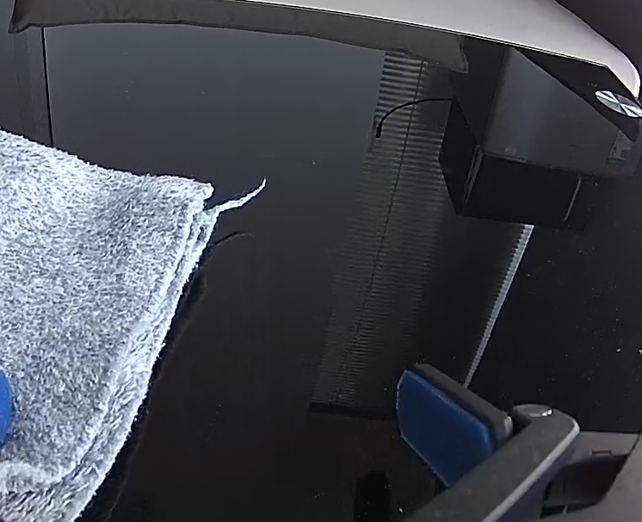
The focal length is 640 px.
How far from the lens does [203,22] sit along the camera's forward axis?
0.407 meters

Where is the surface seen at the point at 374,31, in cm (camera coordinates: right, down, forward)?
(4.2, -16.1, 43.5)

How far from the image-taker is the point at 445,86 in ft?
1.242

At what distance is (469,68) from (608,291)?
216mm

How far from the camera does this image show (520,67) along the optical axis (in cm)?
43.0

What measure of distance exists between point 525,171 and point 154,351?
8.50 inches

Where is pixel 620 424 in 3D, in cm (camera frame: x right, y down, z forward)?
(10.2, 5.4, 19.3)

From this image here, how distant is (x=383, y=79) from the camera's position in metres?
0.370

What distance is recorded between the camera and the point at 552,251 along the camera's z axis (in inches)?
10.31

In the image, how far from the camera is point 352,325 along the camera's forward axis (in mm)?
210

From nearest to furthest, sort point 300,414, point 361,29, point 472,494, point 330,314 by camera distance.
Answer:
point 472,494 < point 300,414 < point 330,314 < point 361,29

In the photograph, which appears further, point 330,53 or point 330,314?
point 330,53

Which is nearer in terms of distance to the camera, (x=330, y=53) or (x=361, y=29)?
(x=330, y=53)

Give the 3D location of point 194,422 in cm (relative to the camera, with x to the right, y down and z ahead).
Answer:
(-3.4, 4.5, 17.1)

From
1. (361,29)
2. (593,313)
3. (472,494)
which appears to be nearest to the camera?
(472,494)

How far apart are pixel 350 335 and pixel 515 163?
0.159 m

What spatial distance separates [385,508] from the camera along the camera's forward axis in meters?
0.160

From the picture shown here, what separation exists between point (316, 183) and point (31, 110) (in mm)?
147

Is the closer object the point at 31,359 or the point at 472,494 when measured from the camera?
the point at 472,494

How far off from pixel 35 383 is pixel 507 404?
13.9cm

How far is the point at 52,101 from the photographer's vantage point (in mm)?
297

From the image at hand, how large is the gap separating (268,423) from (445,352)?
0.066 meters

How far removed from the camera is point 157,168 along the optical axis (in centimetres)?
26.2
